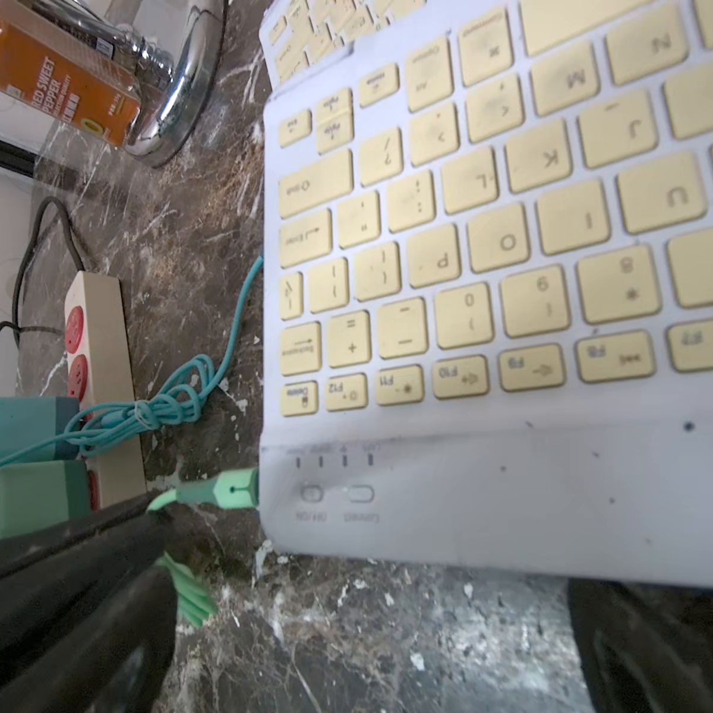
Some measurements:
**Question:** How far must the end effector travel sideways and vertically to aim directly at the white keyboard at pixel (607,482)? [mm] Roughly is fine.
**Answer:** 47 mm to the right and 31 mm up

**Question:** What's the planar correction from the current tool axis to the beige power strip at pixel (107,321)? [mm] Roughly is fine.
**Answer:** 219 mm to the left and 35 mm down

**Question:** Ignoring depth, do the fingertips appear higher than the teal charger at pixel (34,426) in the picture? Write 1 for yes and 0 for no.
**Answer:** 0

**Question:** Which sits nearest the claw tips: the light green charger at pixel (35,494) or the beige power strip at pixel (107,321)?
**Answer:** the light green charger

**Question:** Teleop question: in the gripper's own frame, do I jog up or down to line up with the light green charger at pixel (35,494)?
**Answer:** down

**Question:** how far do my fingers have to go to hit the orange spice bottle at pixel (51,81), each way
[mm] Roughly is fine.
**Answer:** 217 mm to the left, 122 mm up and 248 mm forward

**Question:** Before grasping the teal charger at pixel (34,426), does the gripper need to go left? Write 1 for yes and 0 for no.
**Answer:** 1

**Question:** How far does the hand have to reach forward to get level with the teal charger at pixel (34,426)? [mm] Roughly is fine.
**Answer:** 147 mm

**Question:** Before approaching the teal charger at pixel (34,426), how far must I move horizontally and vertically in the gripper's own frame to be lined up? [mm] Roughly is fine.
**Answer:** 222 mm to the left and 67 mm down

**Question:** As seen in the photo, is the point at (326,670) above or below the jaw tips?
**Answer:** below

